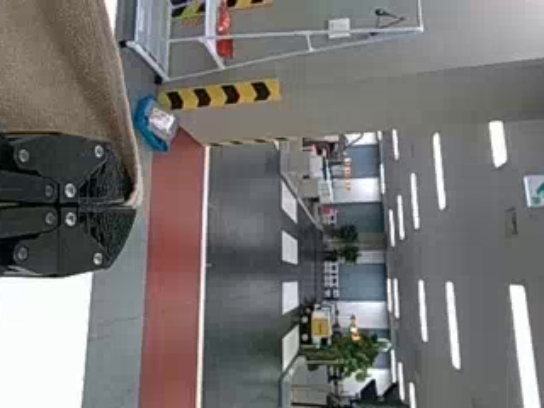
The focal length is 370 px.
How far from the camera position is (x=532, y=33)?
6.356 ft

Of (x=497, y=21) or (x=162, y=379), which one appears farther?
(x=162, y=379)

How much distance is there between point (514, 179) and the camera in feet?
11.542

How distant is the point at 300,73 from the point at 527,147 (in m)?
2.320

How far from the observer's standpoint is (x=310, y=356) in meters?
8.076

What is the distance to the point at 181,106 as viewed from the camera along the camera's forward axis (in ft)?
7.751

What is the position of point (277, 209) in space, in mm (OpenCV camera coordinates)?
(95, 102, 6442)

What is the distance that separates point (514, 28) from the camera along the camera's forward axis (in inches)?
77.24

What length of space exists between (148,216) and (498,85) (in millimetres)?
2226

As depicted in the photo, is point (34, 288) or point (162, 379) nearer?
point (34, 288)

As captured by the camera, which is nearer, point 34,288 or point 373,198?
point 34,288

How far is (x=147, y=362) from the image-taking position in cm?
220.4

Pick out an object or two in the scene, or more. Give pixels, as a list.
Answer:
- towel (38,68)

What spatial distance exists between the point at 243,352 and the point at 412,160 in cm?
638.8

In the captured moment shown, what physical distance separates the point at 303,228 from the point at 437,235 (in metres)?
3.476

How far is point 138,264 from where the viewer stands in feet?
7.068

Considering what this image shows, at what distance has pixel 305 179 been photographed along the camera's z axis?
28.126ft

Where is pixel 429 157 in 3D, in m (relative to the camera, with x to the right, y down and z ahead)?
(3.008, -0.900, 7.171)
